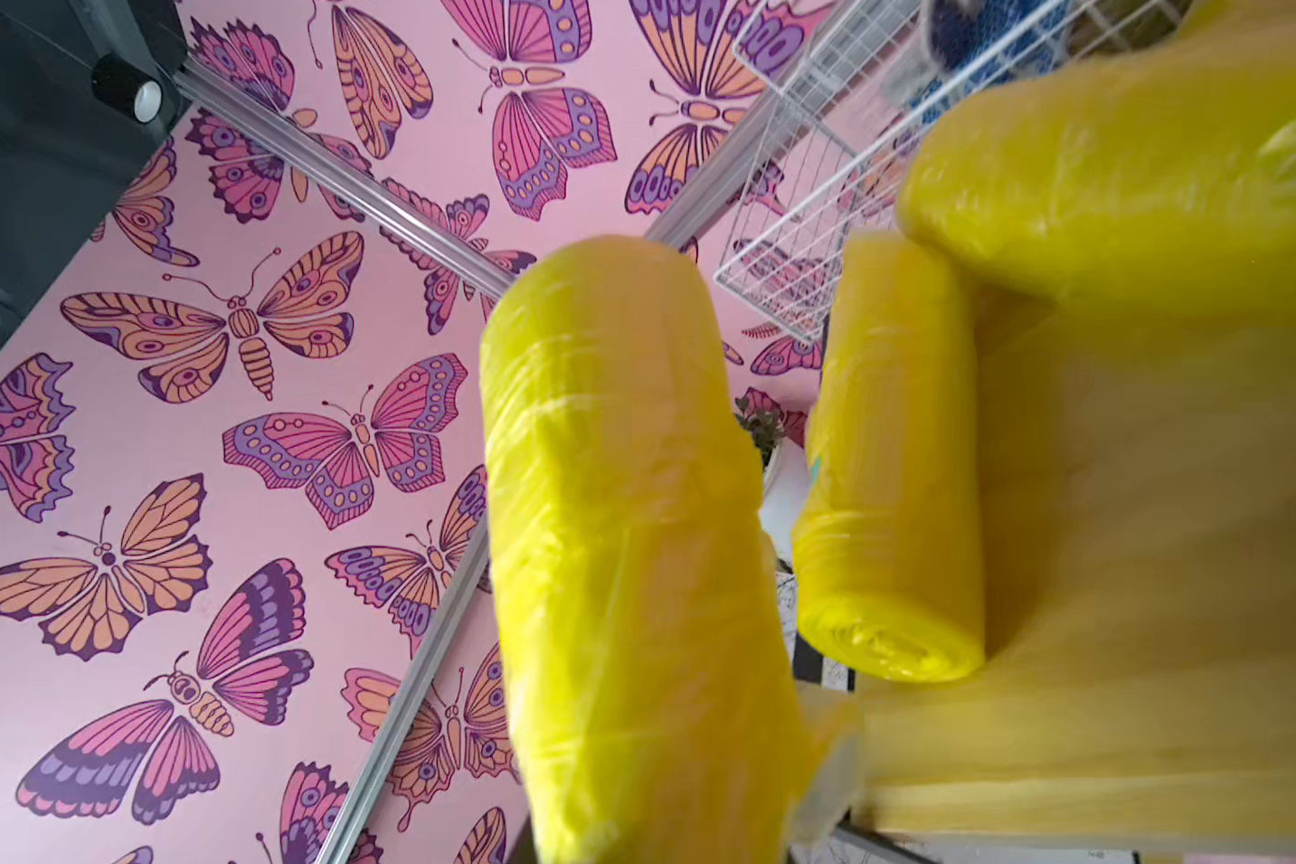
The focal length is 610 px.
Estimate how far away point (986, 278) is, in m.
0.210
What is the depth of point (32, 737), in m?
0.632
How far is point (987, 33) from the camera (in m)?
0.317
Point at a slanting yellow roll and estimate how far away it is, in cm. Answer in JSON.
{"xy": [887, 533], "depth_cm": 16.5}
